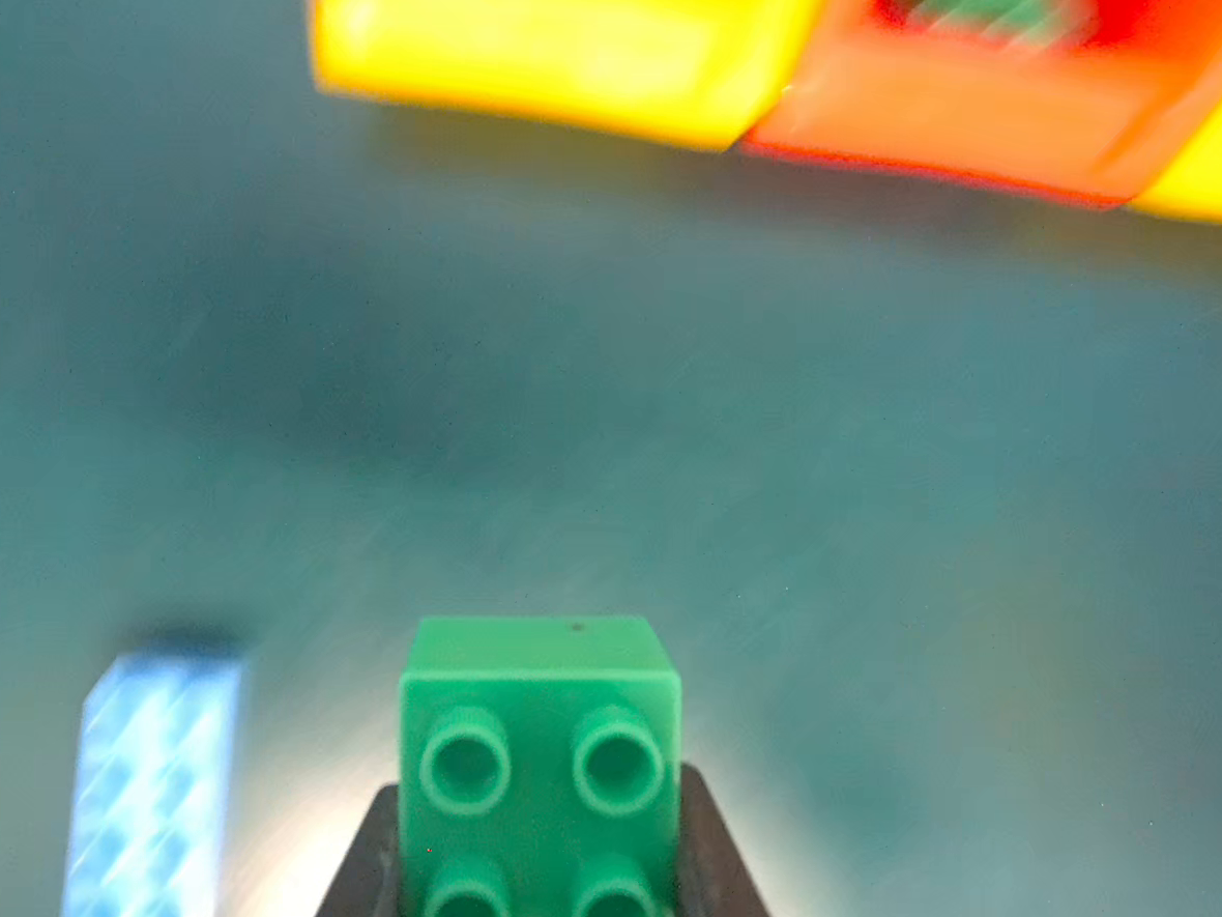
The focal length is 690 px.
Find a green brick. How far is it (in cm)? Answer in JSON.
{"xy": [542, 704], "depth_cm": 7.6}
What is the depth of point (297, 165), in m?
0.216
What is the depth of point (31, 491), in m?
0.202
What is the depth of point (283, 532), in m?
0.208
